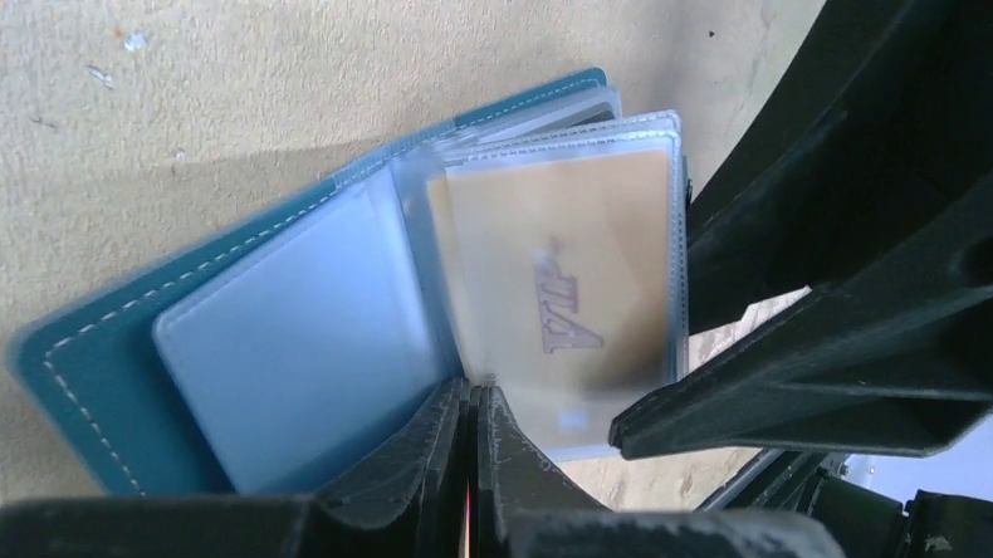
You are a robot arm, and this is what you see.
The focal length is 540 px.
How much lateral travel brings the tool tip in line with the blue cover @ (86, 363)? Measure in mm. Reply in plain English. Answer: Close to 62 millimetres left.
